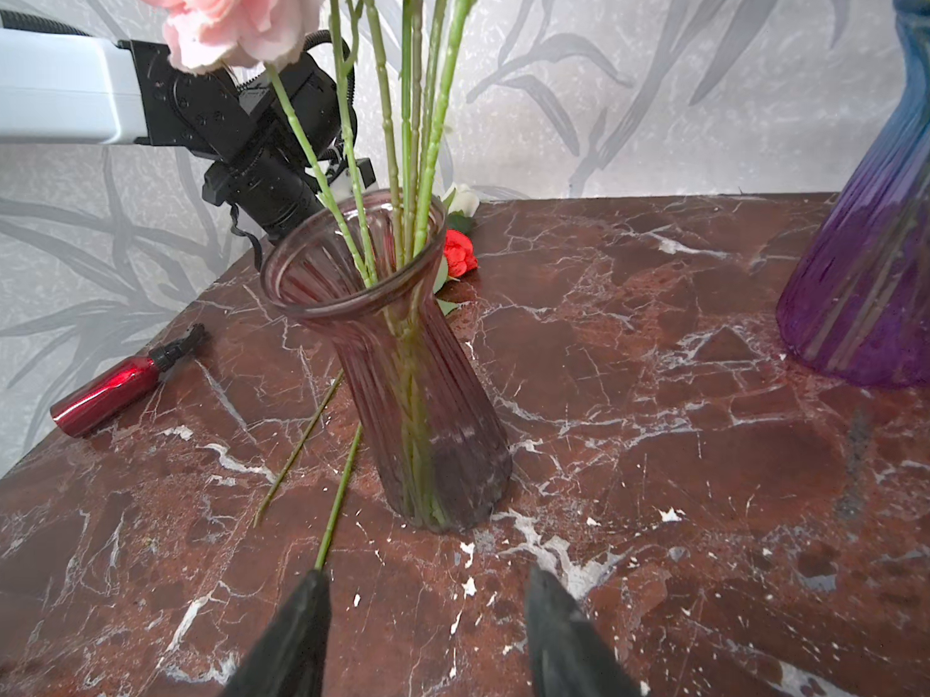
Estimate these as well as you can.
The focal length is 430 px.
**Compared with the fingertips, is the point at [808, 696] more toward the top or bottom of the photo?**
bottom

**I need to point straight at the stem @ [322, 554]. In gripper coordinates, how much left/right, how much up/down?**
left: 0.075 m, then down: 0.200 m

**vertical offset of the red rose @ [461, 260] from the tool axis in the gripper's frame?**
down: 0.056 m

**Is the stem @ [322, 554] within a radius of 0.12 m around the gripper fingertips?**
no

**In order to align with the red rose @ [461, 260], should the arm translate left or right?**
right

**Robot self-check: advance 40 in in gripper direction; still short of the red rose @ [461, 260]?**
no

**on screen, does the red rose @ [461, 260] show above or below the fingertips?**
above

